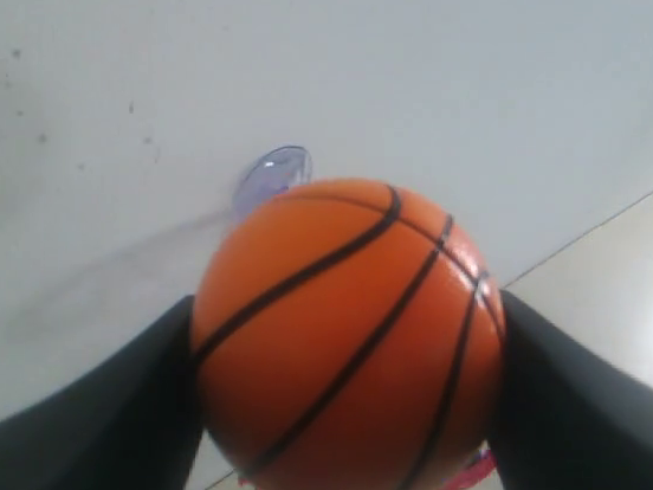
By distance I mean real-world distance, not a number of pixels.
What is the Euclidean distance between pixel (0, 2) and pixel (72, 379)?
Answer: 143 millimetres
Distance from camera: which is greater, pixel (534, 64) or pixel (644, 0)?
Answer: pixel (644, 0)
Does pixel (55, 81) fall at a range of less than 200 millimetres from the camera? Return a boolean.
Answer: true
quick check: pixel (237, 297) or pixel (72, 379) closer to cam?
Answer: pixel (237, 297)
Depth to pixel (625, 401), please.
Answer: 75 millimetres
Find the depth of pixel (0, 2).
Answer: 125 millimetres
Pixel (534, 64) is how far from pixel (625, 401)?
Answer: 281 millimetres
